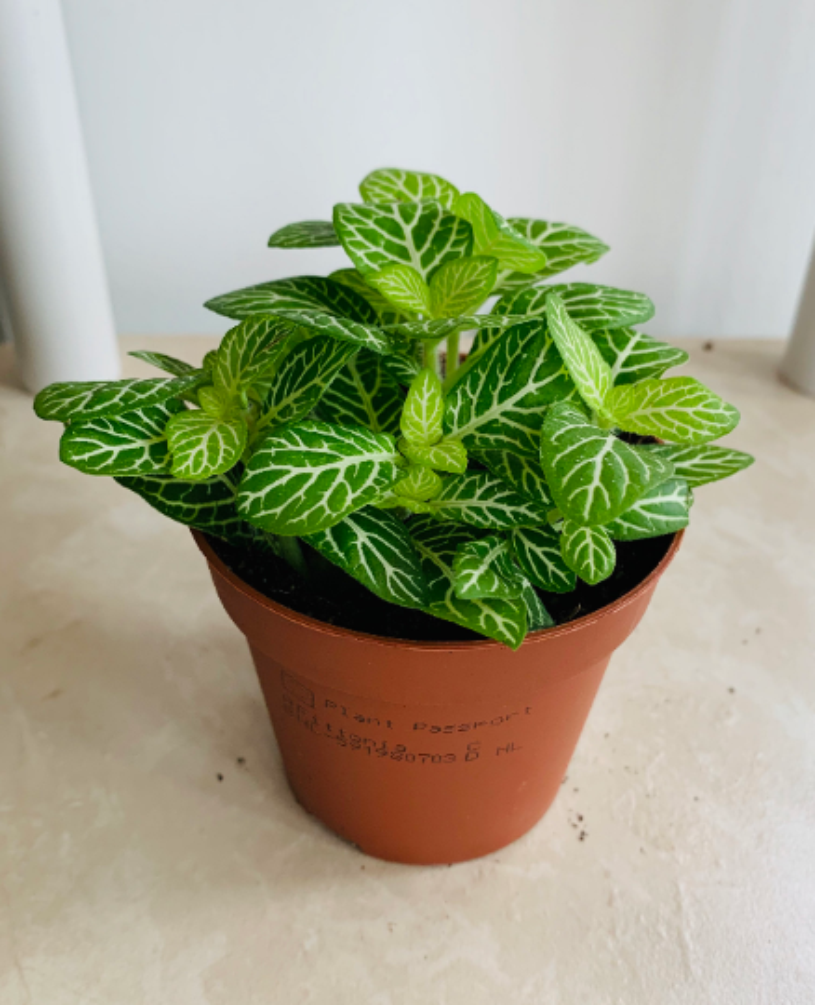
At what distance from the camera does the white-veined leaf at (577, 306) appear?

~12.8 in

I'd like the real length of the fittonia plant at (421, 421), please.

~6.4 in

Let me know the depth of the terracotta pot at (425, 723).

~13.1 in

